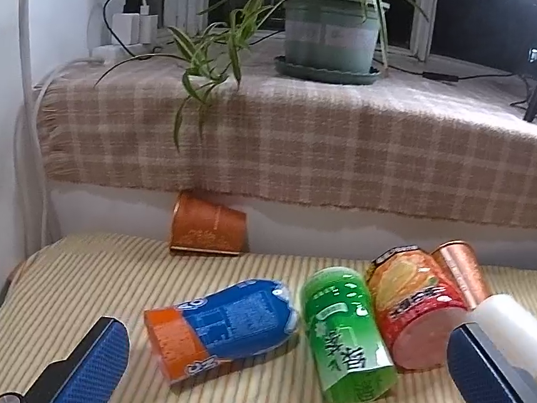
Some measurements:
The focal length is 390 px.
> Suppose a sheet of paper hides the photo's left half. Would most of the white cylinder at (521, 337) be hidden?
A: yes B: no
B
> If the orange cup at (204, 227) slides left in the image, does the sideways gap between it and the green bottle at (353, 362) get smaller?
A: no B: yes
A
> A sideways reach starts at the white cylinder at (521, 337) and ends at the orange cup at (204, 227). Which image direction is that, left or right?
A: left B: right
A
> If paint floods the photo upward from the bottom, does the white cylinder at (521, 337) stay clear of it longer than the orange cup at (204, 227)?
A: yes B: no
B
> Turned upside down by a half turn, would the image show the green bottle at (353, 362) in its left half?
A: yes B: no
A
